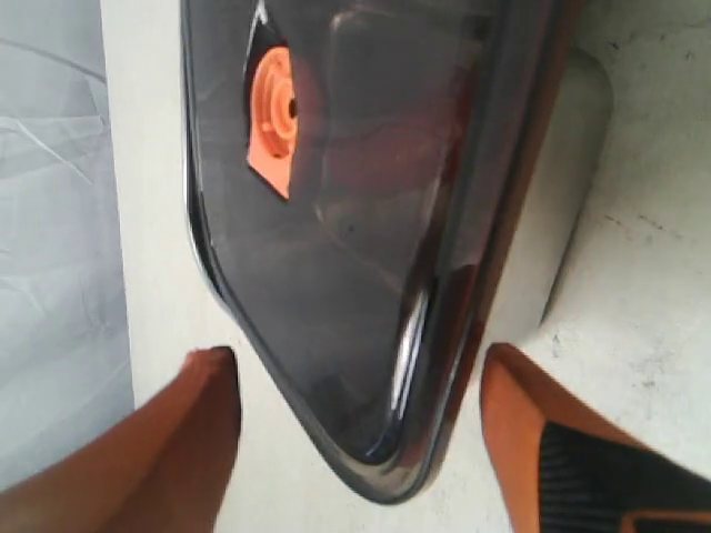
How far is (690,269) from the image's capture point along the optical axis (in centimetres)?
14.4

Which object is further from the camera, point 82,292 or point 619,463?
point 82,292

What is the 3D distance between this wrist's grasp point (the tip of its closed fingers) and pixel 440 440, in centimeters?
2.4

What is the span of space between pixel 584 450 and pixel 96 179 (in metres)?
0.585

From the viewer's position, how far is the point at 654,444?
160 mm

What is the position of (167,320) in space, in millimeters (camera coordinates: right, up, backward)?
(-163, -69, -481)

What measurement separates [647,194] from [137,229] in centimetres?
44.2

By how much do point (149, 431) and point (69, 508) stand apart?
0.020 meters

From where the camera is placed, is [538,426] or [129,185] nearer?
[538,426]

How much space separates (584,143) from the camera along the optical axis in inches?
5.82

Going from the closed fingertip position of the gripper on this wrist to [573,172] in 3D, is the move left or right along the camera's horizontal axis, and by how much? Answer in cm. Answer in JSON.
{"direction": "right", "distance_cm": 5.9}

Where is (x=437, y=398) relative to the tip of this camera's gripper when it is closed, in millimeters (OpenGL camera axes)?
(17, -2, -1)

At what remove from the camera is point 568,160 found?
146mm

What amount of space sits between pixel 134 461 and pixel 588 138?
0.131 m

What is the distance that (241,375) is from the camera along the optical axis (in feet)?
1.248

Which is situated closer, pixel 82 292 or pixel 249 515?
pixel 249 515

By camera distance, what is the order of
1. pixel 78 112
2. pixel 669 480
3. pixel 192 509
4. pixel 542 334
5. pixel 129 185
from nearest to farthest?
1. pixel 669 480
2. pixel 192 509
3. pixel 542 334
4. pixel 129 185
5. pixel 78 112

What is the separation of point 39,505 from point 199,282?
352 millimetres

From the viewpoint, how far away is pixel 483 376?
11.7cm

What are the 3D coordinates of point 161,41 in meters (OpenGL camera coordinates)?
(-0.130, 0.136, -0.374)

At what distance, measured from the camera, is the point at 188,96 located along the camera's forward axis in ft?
0.676

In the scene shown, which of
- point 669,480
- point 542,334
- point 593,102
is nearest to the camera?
point 669,480

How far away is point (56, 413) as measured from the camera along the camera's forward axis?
25.73 inches

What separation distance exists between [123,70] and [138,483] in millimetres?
438

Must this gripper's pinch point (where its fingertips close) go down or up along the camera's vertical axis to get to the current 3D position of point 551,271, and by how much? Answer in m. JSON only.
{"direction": "up", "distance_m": 0.023}

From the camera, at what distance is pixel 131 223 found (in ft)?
1.651

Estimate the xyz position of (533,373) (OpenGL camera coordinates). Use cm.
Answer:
(3.3, -2.4, -10.1)
